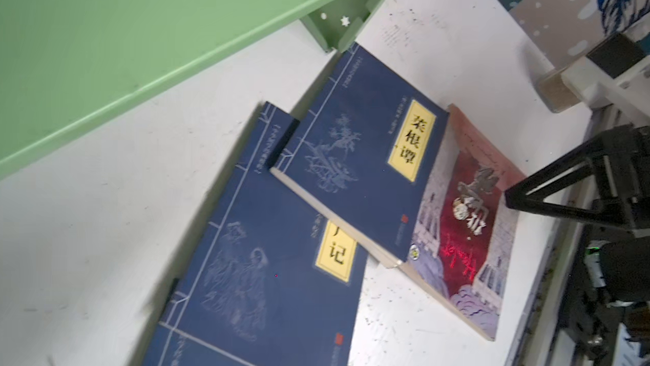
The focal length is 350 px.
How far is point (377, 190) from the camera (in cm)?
30.0
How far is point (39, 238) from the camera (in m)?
0.217
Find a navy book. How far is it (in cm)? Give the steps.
Location: (358, 155)
Edge pixels: (310, 108), (422, 194)
Size in the image = sqrt((422 - 310)^2 + (194 - 108)^2) = 141 px
Real size ≈ 12.8 cm
Distance from the camera = focal length * real size / size in the image = 350 * 12.8 / 141 = 31.8 cm
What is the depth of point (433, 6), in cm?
45.5
